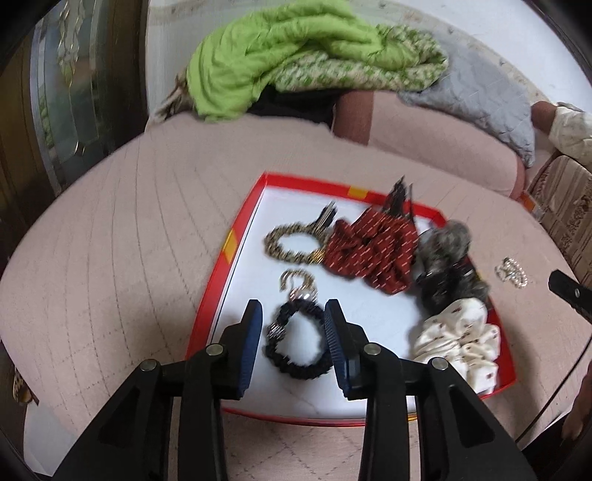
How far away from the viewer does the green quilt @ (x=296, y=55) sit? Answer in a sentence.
The camera sees the green quilt @ (x=296, y=55) at a depth of 50.9 cm.
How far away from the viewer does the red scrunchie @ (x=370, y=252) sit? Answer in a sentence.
The camera sees the red scrunchie @ (x=370, y=252) at a depth of 19.0 cm.
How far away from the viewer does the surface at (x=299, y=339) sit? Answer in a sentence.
The camera sees the surface at (x=299, y=339) at a depth of 15.3 cm.
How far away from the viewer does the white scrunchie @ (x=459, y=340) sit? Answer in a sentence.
The camera sees the white scrunchie @ (x=459, y=340) at a depth of 14.1 cm.
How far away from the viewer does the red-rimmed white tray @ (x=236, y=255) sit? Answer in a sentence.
The camera sees the red-rimmed white tray @ (x=236, y=255) at a depth of 20.4 cm.
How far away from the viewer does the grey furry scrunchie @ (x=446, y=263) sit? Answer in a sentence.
The camera sees the grey furry scrunchie @ (x=446, y=263) at a depth of 16.8 cm.
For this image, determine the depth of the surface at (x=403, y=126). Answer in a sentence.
In camera coordinates, the surface at (x=403, y=126) has a depth of 53.5 cm.
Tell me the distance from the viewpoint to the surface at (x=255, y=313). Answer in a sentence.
From the lens, the surface at (x=255, y=313) is about 11.4 cm away.
